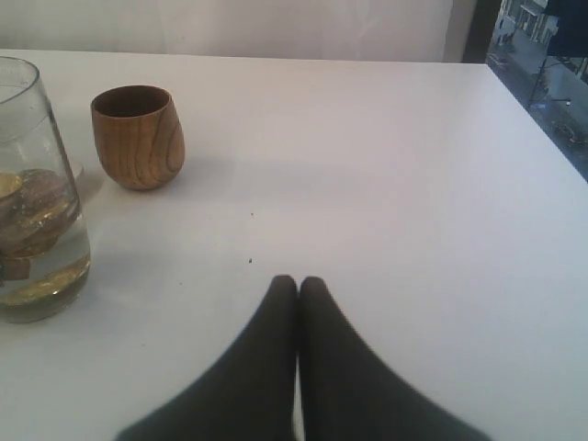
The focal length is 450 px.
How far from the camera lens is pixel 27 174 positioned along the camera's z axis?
255mm

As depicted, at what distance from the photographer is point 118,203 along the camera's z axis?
416 mm

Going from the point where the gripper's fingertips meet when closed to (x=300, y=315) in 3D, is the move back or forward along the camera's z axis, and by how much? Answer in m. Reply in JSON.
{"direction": "back", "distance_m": 0.025}

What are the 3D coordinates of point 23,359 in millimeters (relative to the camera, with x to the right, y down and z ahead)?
(-167, 99, 284)

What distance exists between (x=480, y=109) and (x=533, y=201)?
0.668 feet

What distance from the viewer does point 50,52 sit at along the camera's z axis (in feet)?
2.417

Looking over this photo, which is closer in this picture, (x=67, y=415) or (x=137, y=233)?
(x=67, y=415)

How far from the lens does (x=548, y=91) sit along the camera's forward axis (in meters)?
2.460

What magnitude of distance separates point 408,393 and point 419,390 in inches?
9.00

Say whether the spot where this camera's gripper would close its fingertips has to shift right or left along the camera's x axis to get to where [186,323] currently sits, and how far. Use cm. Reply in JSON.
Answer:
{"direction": "left", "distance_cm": 7.3}

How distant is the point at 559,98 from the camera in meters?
2.426

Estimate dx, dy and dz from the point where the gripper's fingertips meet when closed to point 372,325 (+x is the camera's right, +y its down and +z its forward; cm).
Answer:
(5.3, 5.1, 19.0)

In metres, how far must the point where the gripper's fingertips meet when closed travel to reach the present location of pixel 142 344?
0.209

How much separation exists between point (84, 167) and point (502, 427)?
1.377 feet

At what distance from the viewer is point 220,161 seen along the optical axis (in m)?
0.480

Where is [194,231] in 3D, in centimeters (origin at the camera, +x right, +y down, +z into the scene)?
(-8.4, 2.6, 38.6)

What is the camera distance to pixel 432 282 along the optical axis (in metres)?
0.344

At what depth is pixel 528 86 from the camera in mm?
2460

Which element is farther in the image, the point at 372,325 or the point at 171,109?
the point at 171,109

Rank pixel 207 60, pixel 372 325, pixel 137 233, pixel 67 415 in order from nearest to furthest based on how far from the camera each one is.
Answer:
pixel 67 415, pixel 372 325, pixel 137 233, pixel 207 60

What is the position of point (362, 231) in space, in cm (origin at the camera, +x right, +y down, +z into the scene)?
(6.0, 2.7, 39.0)

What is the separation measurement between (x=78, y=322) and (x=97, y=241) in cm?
8.4

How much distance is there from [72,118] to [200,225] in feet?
0.894

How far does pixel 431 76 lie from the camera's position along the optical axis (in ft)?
2.261

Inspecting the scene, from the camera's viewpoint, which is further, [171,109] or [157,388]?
[171,109]

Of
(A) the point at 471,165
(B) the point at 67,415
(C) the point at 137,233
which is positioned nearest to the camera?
(B) the point at 67,415

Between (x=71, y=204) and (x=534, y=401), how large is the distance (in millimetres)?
308
